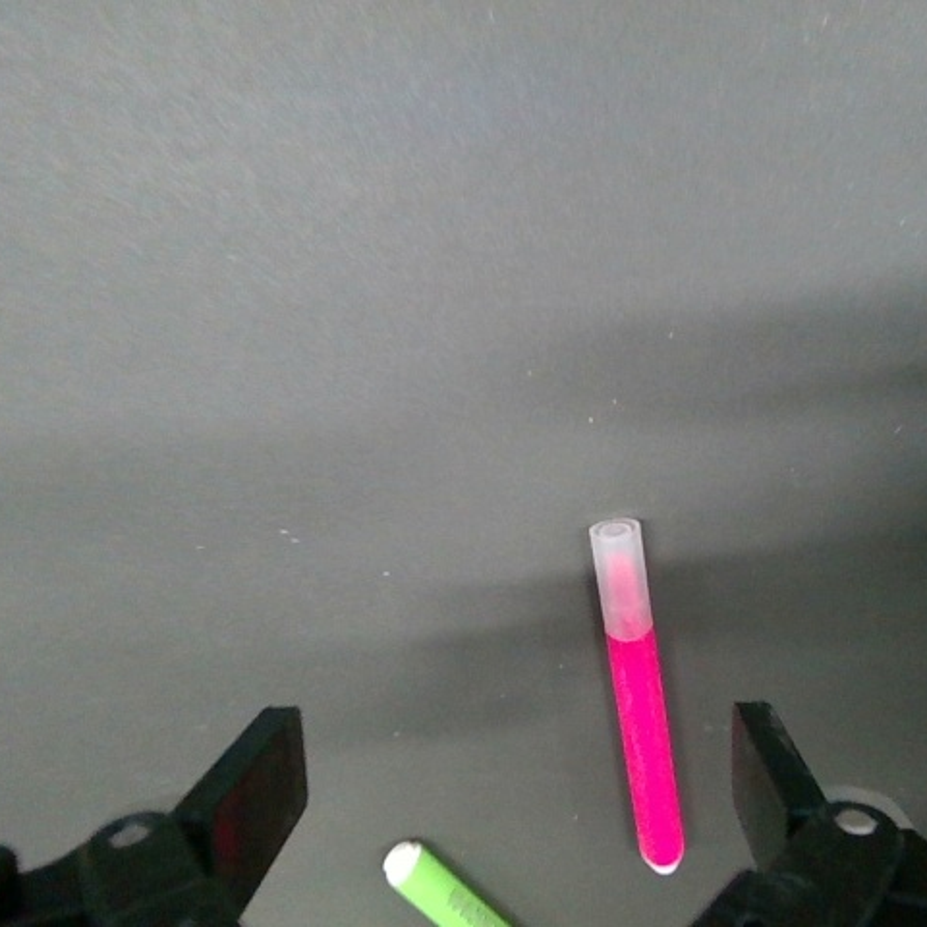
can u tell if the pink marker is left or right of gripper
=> Right
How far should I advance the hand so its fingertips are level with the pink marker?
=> Approx. 3.2 in
